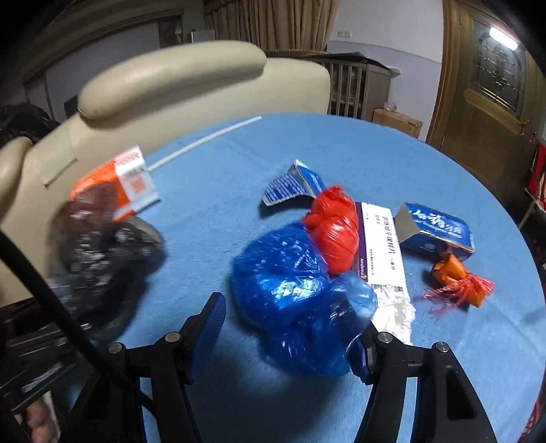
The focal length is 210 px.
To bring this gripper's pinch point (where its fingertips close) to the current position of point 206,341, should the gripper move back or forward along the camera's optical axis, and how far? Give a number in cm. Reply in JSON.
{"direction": "back", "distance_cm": 4.9}

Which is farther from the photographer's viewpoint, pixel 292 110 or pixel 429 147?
pixel 292 110

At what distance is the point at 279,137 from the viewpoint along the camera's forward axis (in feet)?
1.25

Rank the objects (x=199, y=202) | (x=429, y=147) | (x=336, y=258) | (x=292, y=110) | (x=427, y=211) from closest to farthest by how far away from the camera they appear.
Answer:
(x=336, y=258)
(x=427, y=211)
(x=199, y=202)
(x=429, y=147)
(x=292, y=110)

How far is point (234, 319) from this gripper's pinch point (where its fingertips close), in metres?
0.04

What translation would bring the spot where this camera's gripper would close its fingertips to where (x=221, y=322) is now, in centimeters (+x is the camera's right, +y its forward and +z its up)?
(-3.0, -2.6, -0.7)

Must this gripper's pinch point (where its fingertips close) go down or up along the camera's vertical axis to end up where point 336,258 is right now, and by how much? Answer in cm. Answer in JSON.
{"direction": "up", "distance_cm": 2.3}

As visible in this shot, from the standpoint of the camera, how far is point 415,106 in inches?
60.94

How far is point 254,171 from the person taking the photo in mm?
289

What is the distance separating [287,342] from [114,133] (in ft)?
1.69

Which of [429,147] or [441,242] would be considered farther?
[429,147]

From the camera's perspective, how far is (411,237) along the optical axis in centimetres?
16.8

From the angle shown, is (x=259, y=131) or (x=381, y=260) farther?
(x=259, y=131)

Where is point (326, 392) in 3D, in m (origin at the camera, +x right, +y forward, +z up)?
(0.034, 0.111, -0.102)

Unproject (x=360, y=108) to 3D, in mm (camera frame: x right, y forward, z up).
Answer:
(774, 1535, 1200)

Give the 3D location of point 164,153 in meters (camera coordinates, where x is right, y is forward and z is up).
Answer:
(-0.231, 0.366, 0.180)

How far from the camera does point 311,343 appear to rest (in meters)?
0.10

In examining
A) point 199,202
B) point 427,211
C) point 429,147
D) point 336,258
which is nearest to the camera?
point 336,258

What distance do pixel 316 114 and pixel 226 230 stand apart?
18.83 inches

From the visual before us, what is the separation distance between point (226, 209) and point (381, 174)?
23.7 centimetres

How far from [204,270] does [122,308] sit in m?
0.08

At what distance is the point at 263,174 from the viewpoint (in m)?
0.28

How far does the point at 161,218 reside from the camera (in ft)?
0.75

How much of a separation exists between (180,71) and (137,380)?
524mm

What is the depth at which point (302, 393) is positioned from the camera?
4.38 inches

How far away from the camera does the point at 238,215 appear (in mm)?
227

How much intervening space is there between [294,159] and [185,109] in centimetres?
33.5
